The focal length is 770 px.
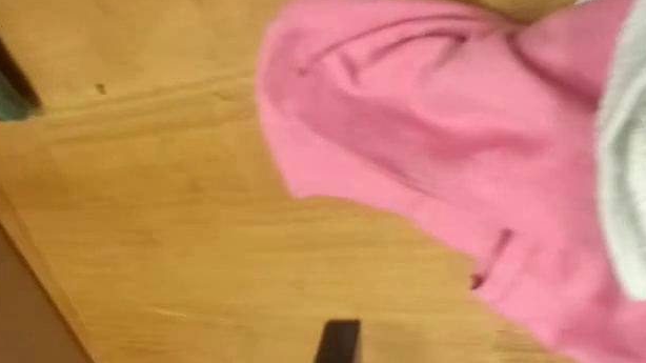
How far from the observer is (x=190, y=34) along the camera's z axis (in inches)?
15.95

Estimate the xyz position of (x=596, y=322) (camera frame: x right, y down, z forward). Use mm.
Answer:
(121, 62, 326)

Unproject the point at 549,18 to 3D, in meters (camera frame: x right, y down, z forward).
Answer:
(0.080, -0.057, 0.268)

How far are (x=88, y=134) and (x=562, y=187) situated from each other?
0.314m

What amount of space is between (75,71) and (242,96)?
0.114 m

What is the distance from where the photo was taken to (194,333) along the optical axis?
1.760 ft

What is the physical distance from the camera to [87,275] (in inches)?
22.30

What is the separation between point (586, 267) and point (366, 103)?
0.375 feet

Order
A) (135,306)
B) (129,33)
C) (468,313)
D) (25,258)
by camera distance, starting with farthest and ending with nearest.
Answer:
1. (25,258)
2. (135,306)
3. (129,33)
4. (468,313)

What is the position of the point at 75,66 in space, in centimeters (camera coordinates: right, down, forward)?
(-13.7, -6.3, 46.4)

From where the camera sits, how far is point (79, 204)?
530mm

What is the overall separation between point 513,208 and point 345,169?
7.7 centimetres

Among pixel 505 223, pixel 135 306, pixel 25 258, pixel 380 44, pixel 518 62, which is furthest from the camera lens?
pixel 25 258

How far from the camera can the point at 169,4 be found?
403 millimetres

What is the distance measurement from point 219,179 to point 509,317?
0.184 m

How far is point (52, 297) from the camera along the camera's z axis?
605 mm

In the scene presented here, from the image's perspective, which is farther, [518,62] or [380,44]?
[380,44]

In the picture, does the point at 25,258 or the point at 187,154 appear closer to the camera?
the point at 187,154

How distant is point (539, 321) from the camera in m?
0.349

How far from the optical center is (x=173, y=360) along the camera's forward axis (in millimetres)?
567

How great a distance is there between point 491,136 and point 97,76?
10.09 inches

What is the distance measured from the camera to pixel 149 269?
0.525 m

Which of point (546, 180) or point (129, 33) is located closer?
point (546, 180)
